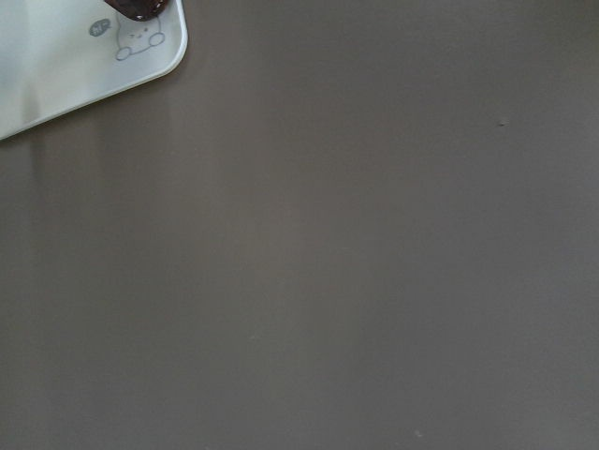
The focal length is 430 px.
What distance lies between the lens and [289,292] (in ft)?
1.28

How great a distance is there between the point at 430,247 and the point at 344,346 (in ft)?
0.36

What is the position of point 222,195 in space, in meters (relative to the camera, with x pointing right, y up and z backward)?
(-0.075, 0.027, -0.414)

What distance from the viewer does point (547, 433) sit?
1.043 feet

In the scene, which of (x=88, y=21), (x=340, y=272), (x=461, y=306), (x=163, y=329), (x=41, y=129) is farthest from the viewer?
(x=41, y=129)

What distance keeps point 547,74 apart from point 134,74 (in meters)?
0.38

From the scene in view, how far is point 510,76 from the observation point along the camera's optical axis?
1.062 feet

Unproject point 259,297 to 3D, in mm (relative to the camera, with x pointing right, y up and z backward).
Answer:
(-38, -69, -401)

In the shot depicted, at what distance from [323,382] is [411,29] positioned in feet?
1.00

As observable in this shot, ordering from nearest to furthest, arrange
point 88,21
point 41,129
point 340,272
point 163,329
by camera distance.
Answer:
1. point 340,272
2. point 163,329
3. point 88,21
4. point 41,129

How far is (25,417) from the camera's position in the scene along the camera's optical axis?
0.50m

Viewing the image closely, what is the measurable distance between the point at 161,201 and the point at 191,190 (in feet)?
0.12

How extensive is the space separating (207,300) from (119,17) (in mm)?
308

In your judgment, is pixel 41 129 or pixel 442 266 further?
pixel 41 129

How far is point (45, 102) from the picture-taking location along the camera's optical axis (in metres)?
0.49

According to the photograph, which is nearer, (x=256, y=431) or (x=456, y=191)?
(x=456, y=191)

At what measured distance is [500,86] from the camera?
0.33 metres

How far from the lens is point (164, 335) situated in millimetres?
434

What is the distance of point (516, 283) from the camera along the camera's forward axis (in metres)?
0.32

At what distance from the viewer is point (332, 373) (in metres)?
0.38

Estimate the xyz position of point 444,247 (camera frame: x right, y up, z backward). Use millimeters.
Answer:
(113, -19, -342)

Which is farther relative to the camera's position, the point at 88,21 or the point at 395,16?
the point at 88,21

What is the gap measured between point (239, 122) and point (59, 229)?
251 millimetres
